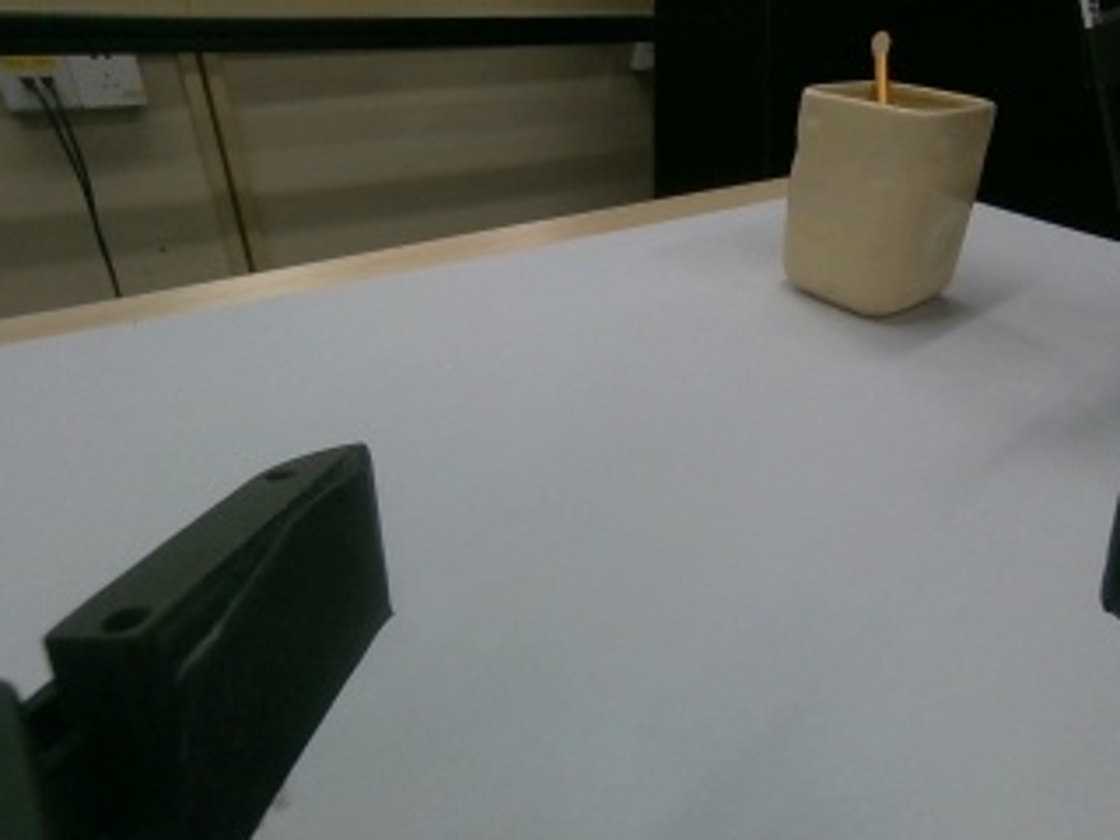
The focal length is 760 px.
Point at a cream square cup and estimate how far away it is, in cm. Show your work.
Location: (887, 166)
Opposite edges: (789, 179), (967, 215)
Span in pixels = sqrt((967 - 789)^2 + (215 - 179)^2) = 182 px
Real span: about 9.8 cm
Distance = focal length * real span / span in pixels = 760 * 9.8 / 182 = 40.9 cm
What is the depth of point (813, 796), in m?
0.180
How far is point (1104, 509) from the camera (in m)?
0.284
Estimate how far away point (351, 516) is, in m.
0.081
